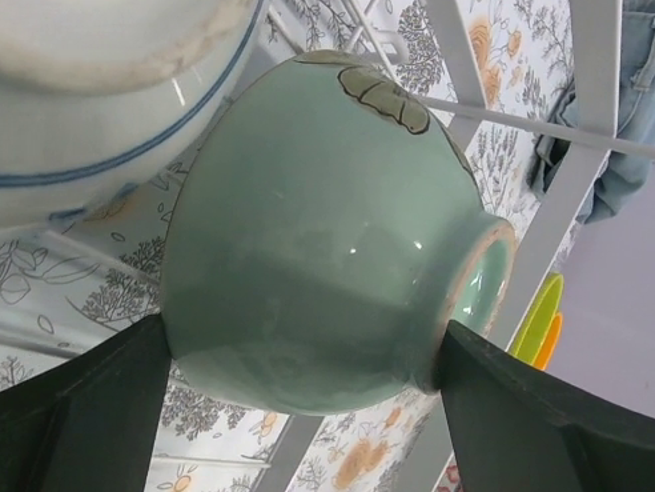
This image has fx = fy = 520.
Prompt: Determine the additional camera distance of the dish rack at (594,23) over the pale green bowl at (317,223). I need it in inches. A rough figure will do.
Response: 2 inches more distance.

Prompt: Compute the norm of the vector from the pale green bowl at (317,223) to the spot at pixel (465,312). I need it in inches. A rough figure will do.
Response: Around 2 inches.

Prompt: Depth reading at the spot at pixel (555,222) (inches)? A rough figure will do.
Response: I'd estimate 8 inches.

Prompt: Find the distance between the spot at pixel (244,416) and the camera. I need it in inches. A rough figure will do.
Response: I'd say 11 inches.

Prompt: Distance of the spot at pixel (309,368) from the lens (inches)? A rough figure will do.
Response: The spot at pixel (309,368) sits about 5 inches away.

